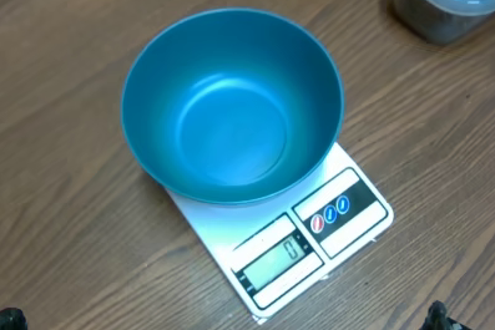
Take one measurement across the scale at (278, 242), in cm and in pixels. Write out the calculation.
True size ≈ 15.2 cm
Edges: (215, 258), (354, 162)
Apparent size = √((354 − 215)² + (258 − 162)²) = 169 px
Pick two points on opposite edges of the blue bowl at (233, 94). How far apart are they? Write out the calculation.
True size ≈ 16.8 cm
Edges: (122, 106), (343, 106)
Apparent size = 343 − 122 = 221 px
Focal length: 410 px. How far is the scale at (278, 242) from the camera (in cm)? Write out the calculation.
Distance from the camera = focal length × true size / apparent size = 410 × 15.2 / 169 = 36.9 cm
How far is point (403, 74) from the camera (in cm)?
42.0
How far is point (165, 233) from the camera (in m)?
0.377
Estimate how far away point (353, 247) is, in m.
0.348
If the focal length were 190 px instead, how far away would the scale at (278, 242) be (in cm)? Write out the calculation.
Distance from the camera = focal length × true size / apparent size = 190 × 15.2 / 169 = 17.1 cm
